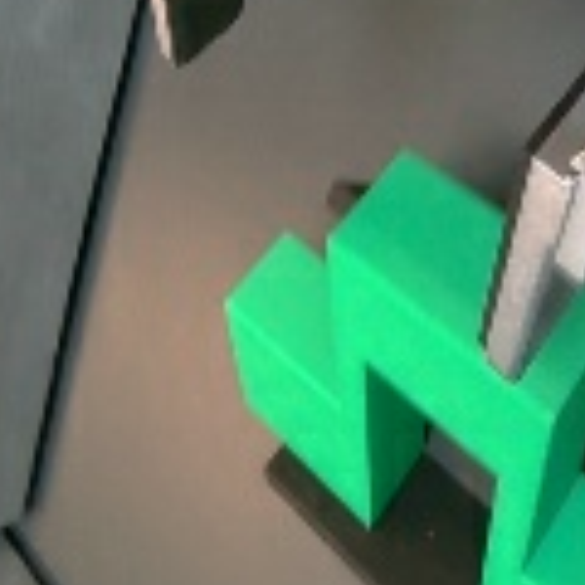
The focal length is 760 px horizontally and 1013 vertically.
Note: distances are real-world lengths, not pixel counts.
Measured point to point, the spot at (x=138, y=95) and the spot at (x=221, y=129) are 52 mm apart.
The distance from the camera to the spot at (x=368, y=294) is 179 mm.
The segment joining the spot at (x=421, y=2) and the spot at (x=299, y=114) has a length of 58 mm.
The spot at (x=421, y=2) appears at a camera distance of 266 mm.
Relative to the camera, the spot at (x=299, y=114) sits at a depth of 298 mm.
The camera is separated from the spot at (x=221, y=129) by 322 mm.
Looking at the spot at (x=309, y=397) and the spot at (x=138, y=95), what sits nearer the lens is the spot at (x=309, y=397).
